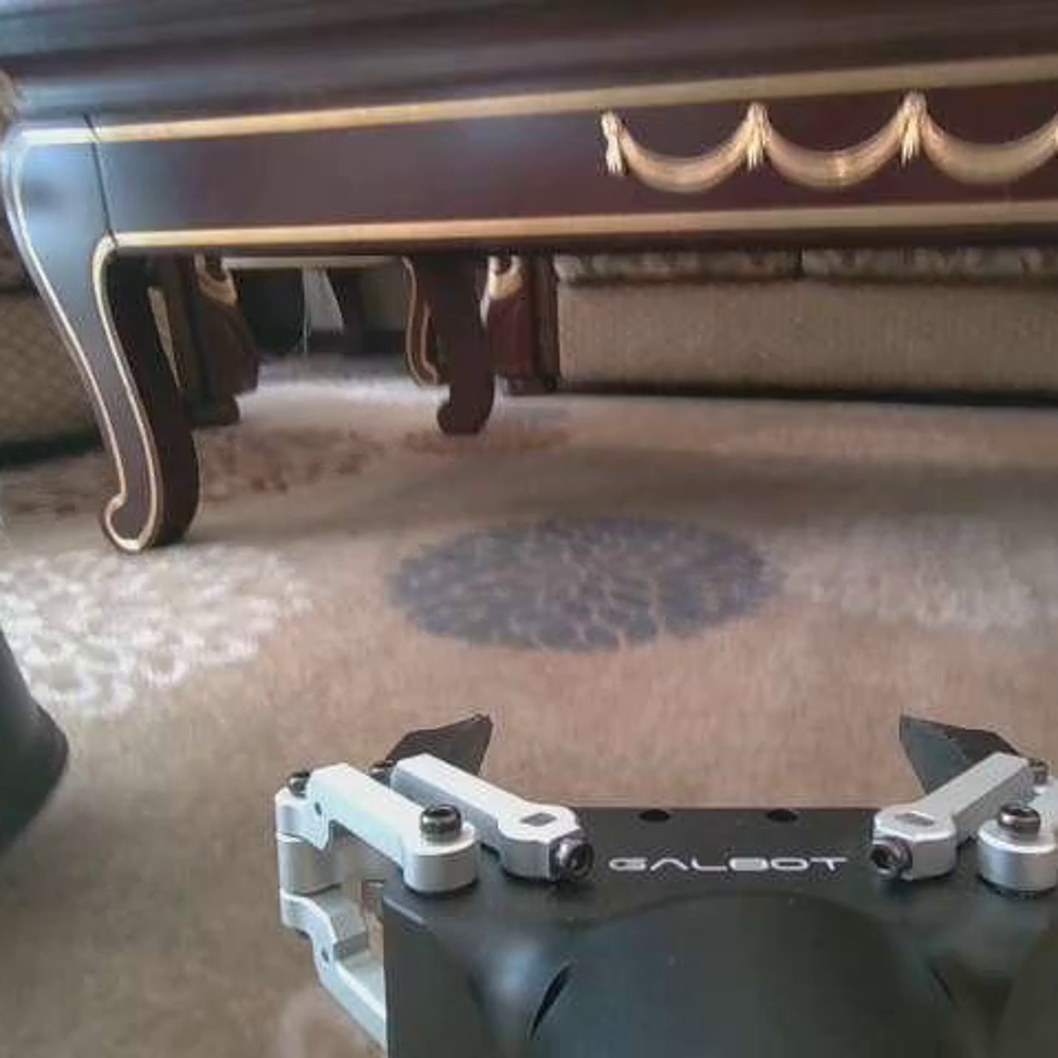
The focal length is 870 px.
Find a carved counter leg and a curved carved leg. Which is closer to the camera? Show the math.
Carved counter leg: at (448, 276), depth: about 149.1 cm
Curved carved leg: at (95, 292), depth: about 83.6 cm
Compare the depths: 83.6 < 149.1
Closer: curved carved leg
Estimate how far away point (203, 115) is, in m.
0.74
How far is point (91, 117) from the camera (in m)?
0.78
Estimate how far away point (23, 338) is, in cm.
126.2
